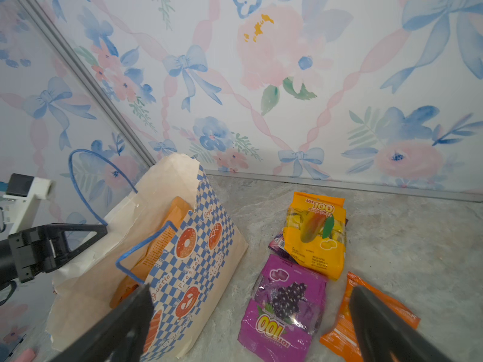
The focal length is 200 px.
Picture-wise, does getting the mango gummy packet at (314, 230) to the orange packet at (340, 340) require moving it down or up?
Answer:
Down
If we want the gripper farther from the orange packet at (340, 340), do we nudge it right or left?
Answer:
Left
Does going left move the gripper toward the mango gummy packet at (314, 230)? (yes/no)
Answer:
No
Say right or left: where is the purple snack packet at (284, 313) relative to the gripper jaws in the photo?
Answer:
Right
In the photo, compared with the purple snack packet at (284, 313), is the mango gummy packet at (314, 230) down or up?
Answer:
Up
